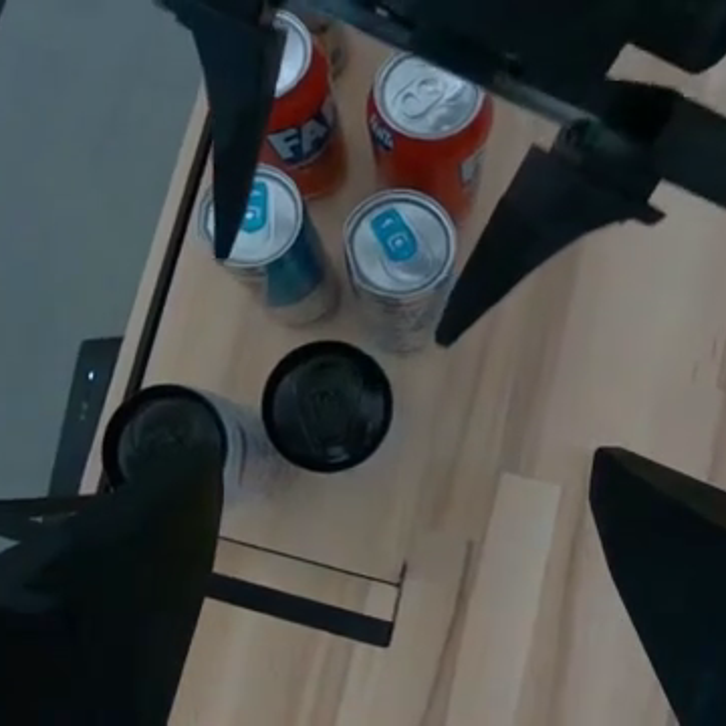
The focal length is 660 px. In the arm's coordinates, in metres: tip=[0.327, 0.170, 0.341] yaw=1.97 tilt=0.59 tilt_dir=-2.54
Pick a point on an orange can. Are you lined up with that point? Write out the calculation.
Orange can: at (305, 152)
Going straight down, the gripper lands at: (452, 514)
Gap right in the picture ≈ -0.075 m
Gap up in the picture ≈ 0.202 m
Picture right, in the arm's axes = (cos(yaw), sin(yaw)) = (cos(1.97), sin(1.97)) = (-0.389, 0.921)
Picture up, in the arm's axes = (-sin(yaw), cos(yaw)) = (-0.921, -0.389)
Move = gap right * picture right + gap up * picture up = -0.075 * (-0.389, 0.921) + 0.202 * (-0.921, -0.389) = (-0.157, -0.148) m
Target = tip + move = (0.327, 0.170) + (-0.157, -0.148) = (0.170, 0.022) m
Distance to move = sqrt((-0.157)^2 + (-0.148)^2) = 0.216 m
Lined up (within 0.02 m)? 0.216 >= 0.02, so no
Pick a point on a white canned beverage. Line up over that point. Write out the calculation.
White canned beverage: at (277, 261)
Going straight down, the gripper lands at: (452, 514)
Gap right in the picture ≈ -0.075 m
Gap up in the picture ≈ 0.113 m
Picture right, in the arm's axes = (cos(yaw), sin(yaw)) = (cos(1.97), sin(1.97)) = (-0.389, 0.921)
Picture up, in the arm's axes = (-sin(yaw), cos(yaw)) = (-0.921, -0.389)
Move = gap right * picture right + gap up * picture up = -0.075 * (-0.389, 0.921) + 0.113 * (-0.921, -0.389) = (-0.075, -0.113) m
Target = tip + move = (0.327, 0.170) + (-0.075, -0.113) = (0.252, 0.057) m
Distance to move = sqrt((-0.075)^2 + (-0.113)^2) = 0.136 m
Already lined up (within 0.02 m)? 0.136 >= 0.02, so no
